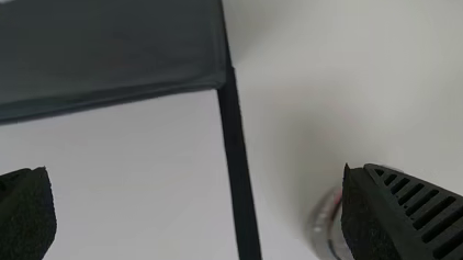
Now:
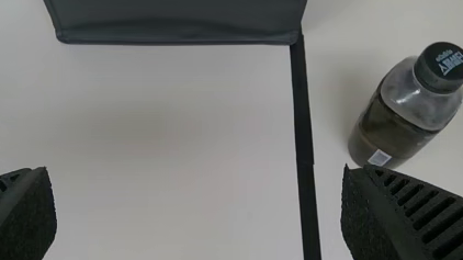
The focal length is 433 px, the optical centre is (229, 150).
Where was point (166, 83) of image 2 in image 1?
[57, 176]
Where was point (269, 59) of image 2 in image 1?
[190, 111]
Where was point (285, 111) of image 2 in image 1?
[219, 192]
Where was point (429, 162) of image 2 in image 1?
hidden
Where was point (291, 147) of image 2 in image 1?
[230, 245]
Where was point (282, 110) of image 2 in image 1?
[214, 191]
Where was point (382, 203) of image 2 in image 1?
on the gripper
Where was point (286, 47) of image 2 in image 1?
[213, 92]
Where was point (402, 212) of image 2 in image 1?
on the gripper
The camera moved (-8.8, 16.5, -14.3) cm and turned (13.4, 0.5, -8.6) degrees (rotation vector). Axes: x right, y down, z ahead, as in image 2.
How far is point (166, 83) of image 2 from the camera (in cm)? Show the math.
Match in image 1: (57, 176)
Lens distortion: small
Corrected for the turn = (57, 176) rotated by (-13.4, -0.5, 8.6) degrees = (37, 253)
Parallax in y = 253 - 83 = 170 px
Pixels from centre = 253 - 150 = 103 px
Depth = (focal length * move down - pixels from centre * move ahead) / parallax = (433 * 16.5 - 103 * (-14.3)) / 170 = (7144.5 - (-1472.9)) / 170 = 8617.4 / 170 = 50.7 cm
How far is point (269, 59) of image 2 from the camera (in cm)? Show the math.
Match in image 1: (190, 111)
Lens distortion: small
Corrected for the turn = (190, 111) rotated by (-13.4, -0.5, 8.6) degrees = (185, 207)
Parallax in y = 207 - 59 = 148 px
Pixels from centre = 207 - 150 = 57 px
Depth = (focal length * move down - pixels from centre * move ahead) / parallax = (433 * 16.5 - 57 * (-14.3)) / 148 = (7144.5 - (-815.1)) / 148 = 7959.6 / 148 = 53.8 cm
